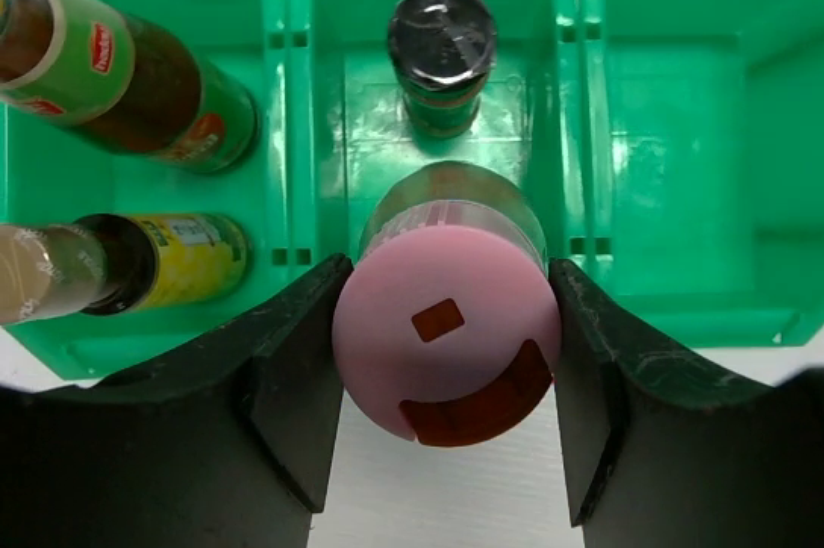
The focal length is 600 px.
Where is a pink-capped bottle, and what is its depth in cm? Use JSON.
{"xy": [444, 327], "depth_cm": 11.8}
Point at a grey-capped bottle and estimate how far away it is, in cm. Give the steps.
Pixel: (441, 40)
Endpoints: (391, 59), (494, 59)
Apparent size = 494 - 391 = 103 px
True size ≈ 3.7 cm
Distance from the camera = focal length × true size / apparent size = 600 × 3.7 / 103 = 21.6 cm
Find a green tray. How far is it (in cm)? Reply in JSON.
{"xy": [712, 138], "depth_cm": 32.7}
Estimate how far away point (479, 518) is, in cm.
31.3
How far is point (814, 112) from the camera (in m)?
0.268
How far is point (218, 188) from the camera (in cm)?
31.2
